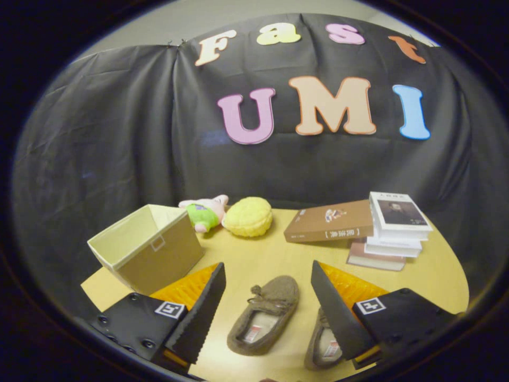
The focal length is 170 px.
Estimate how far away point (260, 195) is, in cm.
89.3
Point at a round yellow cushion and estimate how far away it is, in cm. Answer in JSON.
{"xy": [248, 218], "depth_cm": 51.9}
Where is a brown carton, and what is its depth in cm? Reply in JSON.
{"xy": [335, 222], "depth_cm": 46.4}
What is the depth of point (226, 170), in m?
0.90
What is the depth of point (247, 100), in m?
0.71
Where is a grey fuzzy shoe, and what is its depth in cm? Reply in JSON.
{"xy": [267, 316], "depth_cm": 24.2}
